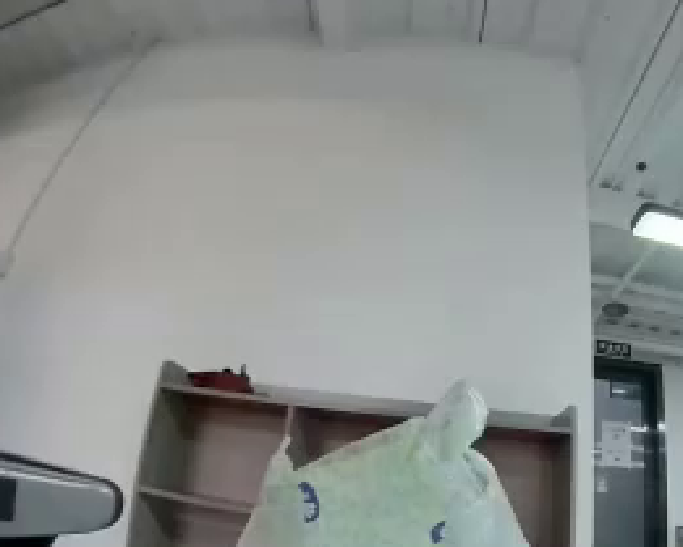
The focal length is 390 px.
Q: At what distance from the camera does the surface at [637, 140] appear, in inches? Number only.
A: 73.2
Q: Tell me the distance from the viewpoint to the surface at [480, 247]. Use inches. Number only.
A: 44.4
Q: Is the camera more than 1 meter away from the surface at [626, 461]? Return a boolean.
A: true
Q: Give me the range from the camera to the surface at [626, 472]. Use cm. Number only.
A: 282.5
